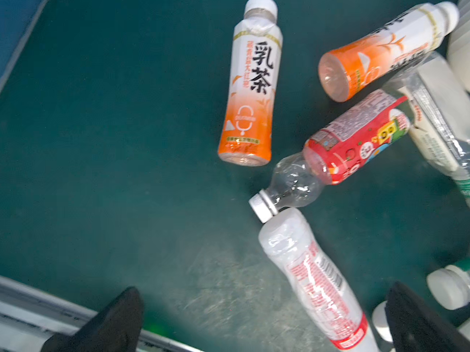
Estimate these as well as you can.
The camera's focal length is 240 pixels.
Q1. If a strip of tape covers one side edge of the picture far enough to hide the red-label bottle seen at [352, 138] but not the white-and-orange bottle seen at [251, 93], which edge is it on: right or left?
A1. right

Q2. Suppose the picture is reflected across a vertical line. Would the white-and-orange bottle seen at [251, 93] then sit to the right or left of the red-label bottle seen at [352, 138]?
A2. right

